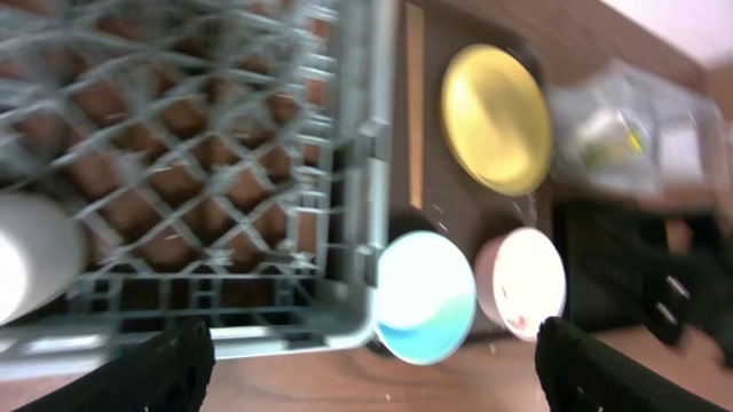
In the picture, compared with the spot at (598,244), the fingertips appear lower.
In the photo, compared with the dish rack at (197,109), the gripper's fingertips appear lower.
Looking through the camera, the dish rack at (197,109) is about 30.8 centimeters away.
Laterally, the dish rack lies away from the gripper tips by 14.3 centimeters to the left.
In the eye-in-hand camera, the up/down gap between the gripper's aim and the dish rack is 0.9 centimeters up.
